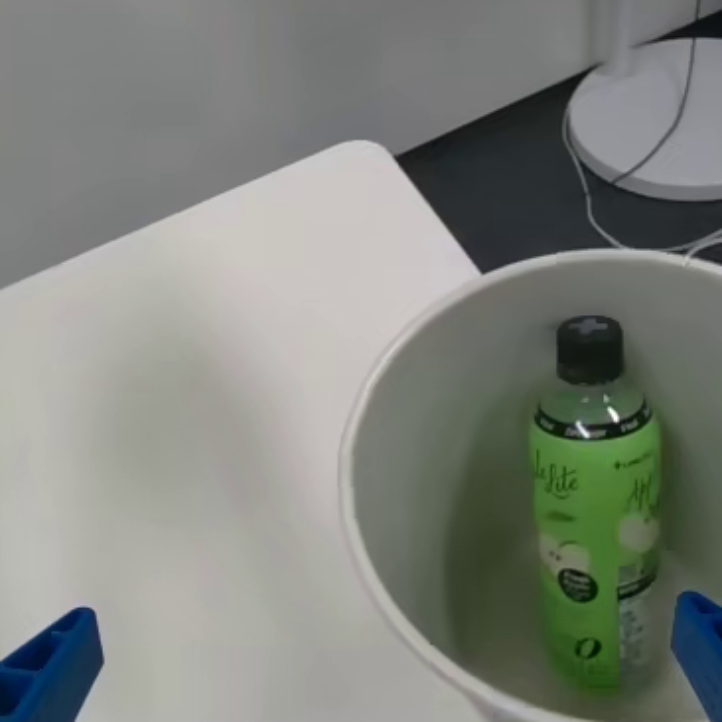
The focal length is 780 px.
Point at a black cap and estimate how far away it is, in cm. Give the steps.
Pixel: (586, 346)
Edge pixels: (589, 316), (589, 383)
Size in the image = 383 - 316 = 67 px
Real size ≈ 3.1 cm
Depth = focal length · real size / size in the image = 780 · 3.1 / 67 = 36.1 cm
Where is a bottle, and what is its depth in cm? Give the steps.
Pixel: (594, 452)
Edge pixels: (533, 503), (657, 503)
Size in the image = 657 - 533 = 124 px
Real size ≈ 5.9 cm
Depth = focal length · real size / size in the image = 780 · 5.9 / 124 = 37.1 cm
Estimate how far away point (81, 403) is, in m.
0.66
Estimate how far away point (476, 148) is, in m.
1.93
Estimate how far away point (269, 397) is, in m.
0.63
